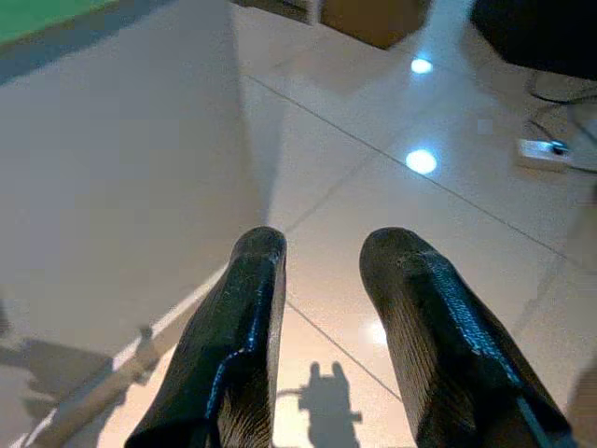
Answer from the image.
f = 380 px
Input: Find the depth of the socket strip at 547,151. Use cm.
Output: approx. 100.3 cm
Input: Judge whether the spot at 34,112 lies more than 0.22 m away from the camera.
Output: yes
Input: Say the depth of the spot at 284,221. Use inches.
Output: approx. 35.7 in
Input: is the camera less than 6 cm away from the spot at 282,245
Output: no
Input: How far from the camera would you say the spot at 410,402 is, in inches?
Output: approx. 3.0 in
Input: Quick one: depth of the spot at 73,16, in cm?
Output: approx. 31.1 cm
